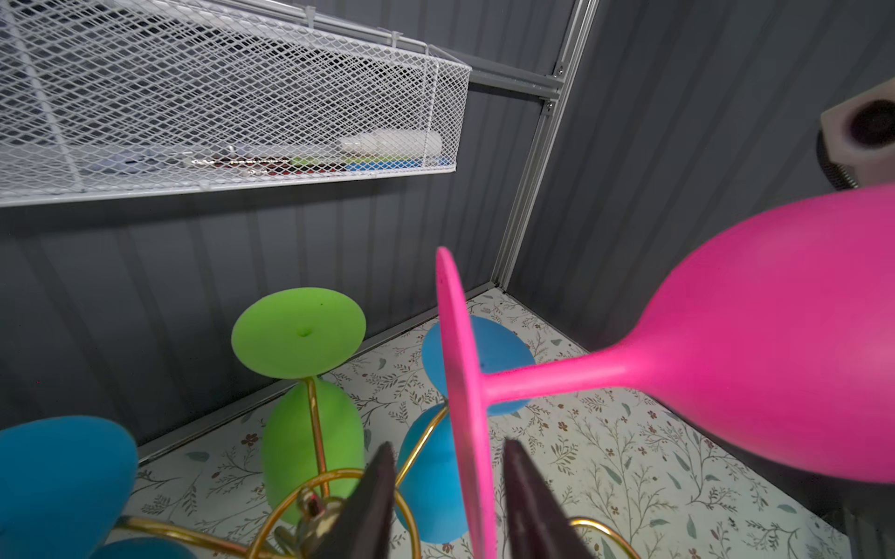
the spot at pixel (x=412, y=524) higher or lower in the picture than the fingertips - lower
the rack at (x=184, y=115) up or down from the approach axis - up
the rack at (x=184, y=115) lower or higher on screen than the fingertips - higher
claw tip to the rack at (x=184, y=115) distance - 0.29 m
